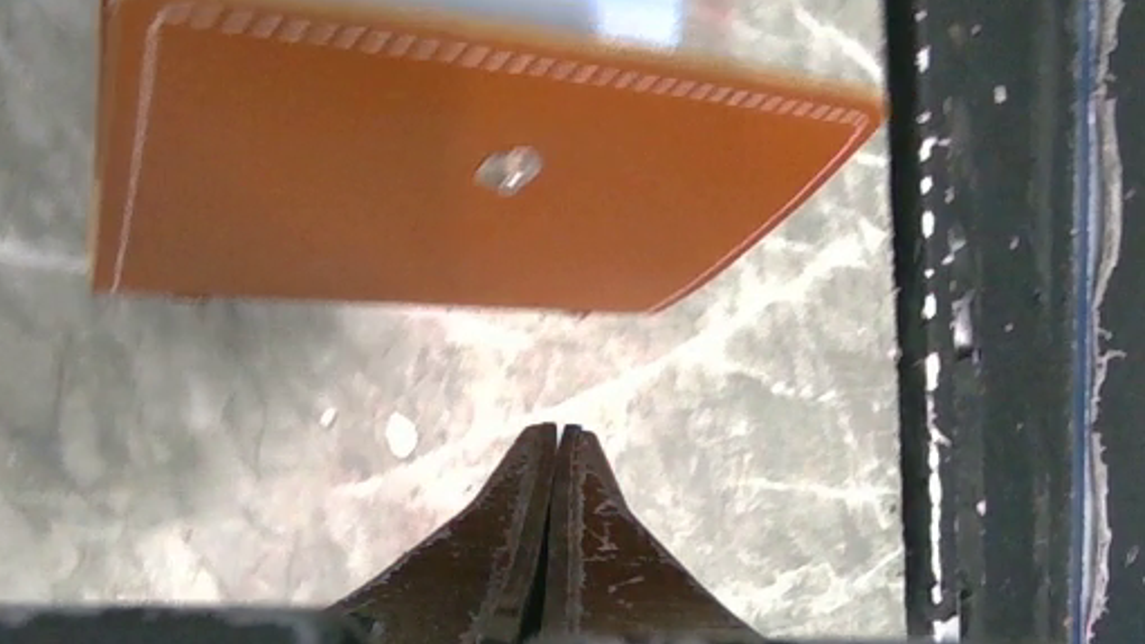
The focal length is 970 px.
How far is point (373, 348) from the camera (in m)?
0.190
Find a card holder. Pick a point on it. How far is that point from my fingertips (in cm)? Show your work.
Where the fingertips would meet: pixel (563, 449), depth ~ 14.9 cm
Card holder: pixel (364, 151), depth ~ 12.4 cm
Ahead = object depth - fingertip depth = 12.4 - 14.9 = -2.5 cm
Right of the fingertips ~ -2.5 cm
Down from the fingertips ~ -4.1 cm
Distance = sqrt(ahead**2 + right**2 + down**2) = sqrt((-2.5)**2 + (-2.5)**2 + (-4.1)**2) = 5.4 cm
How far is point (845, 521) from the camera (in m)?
0.261
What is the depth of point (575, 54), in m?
0.116
